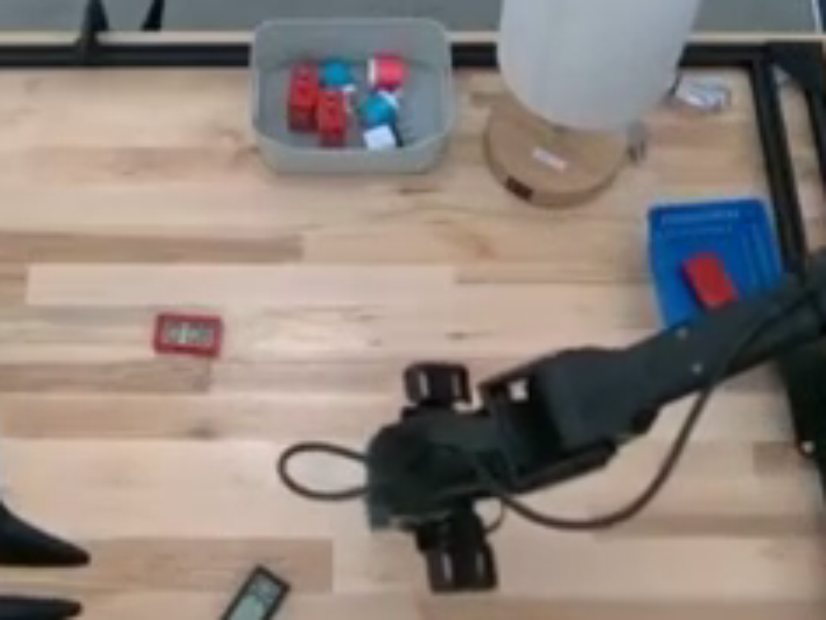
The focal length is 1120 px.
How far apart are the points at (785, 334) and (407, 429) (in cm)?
25.3
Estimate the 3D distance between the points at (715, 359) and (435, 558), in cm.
28.2
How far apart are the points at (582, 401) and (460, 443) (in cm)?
8.6
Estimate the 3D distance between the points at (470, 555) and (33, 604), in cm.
33.7
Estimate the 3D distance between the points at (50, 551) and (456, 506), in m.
0.318
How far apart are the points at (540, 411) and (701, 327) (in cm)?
12.2
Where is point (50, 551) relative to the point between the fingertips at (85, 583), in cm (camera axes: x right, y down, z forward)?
-2.4, -1.7, 0.9
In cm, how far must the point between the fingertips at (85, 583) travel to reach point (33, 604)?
3.7
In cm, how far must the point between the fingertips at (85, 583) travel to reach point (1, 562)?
6.7
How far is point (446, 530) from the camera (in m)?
0.875
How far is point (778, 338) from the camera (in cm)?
66.9
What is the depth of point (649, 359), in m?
0.718
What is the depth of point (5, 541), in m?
0.716
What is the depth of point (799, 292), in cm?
66.7
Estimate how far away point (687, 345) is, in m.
0.703
